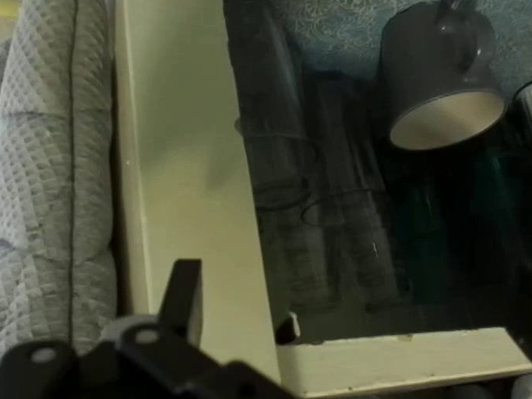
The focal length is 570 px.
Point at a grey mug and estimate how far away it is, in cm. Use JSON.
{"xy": [435, 70], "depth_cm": 46.7}
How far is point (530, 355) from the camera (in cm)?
14.8
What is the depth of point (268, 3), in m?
0.441
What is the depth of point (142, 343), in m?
0.113
